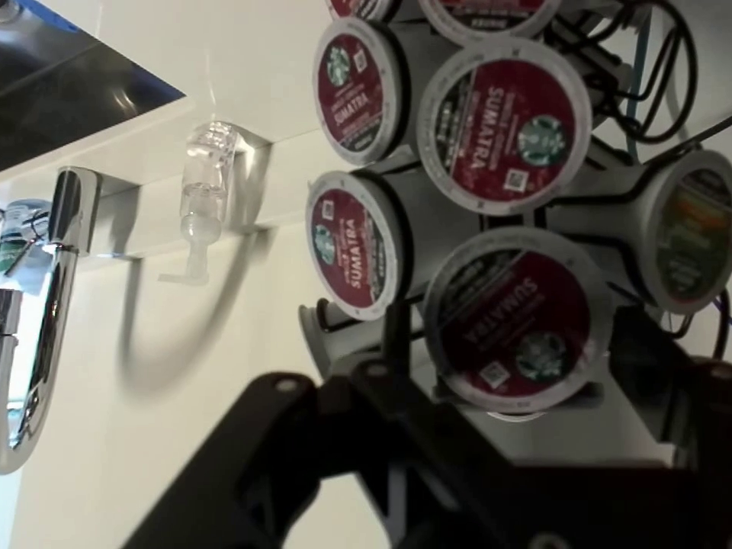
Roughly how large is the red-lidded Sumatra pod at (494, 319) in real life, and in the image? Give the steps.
Real span: about 4.9 cm
Endpoints: (424, 319), (612, 319)
Span in the image = 612 - 424 = 188 px
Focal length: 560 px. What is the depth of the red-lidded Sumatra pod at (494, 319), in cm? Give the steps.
Depth = focal length * real span / span in the image = 560 * 4.9 / 188 = 14.6 cm
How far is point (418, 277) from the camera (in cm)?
17.2
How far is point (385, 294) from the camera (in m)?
0.172
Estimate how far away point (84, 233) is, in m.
0.732
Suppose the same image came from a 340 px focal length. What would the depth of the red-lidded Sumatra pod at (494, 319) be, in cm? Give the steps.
Depth = focal length * real span / span in the image = 340 * 4.9 / 188 = 8.9 cm
